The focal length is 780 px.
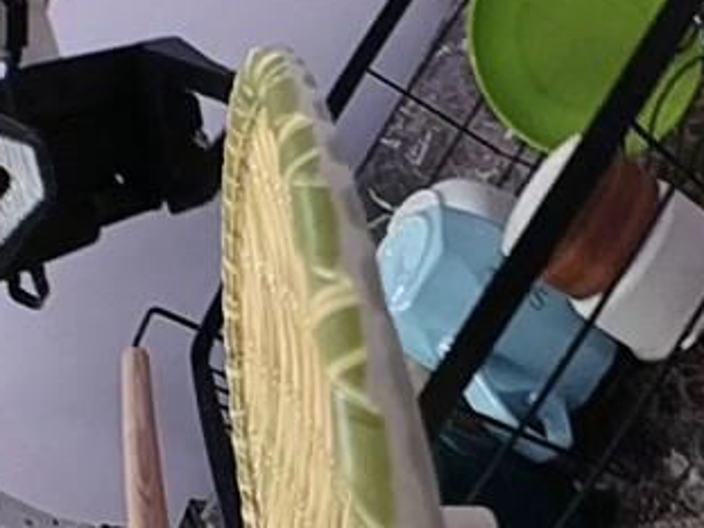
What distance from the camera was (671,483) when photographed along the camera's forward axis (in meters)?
0.328

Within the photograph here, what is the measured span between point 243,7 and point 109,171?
0.630m

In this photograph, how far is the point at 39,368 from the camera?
2.648 ft

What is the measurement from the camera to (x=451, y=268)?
33.7 cm

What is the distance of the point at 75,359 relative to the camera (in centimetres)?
82.1

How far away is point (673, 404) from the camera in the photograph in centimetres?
34.8

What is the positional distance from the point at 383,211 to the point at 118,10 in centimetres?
37.4

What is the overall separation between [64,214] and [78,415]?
624 mm

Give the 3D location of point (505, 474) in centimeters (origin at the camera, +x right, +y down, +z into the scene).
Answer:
(6.7, 9.2, 32.7)

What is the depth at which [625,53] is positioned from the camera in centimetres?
44.0

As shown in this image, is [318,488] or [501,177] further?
[501,177]

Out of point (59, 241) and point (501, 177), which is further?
point (501, 177)

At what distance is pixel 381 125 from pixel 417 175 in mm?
194

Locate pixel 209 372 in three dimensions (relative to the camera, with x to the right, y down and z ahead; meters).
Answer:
(-0.096, 0.071, 0.509)

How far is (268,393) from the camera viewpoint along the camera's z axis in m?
0.193

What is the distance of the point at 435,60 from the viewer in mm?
849

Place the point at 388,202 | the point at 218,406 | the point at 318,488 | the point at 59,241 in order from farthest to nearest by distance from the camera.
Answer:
the point at 388,202
the point at 218,406
the point at 59,241
the point at 318,488

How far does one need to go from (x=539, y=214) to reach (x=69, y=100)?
6.58 inches

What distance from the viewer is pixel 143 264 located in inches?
33.22

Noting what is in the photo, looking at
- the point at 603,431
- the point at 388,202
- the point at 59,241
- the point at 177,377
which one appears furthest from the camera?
the point at 177,377

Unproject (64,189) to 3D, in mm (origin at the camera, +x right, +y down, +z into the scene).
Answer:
(-103, -28, 266)
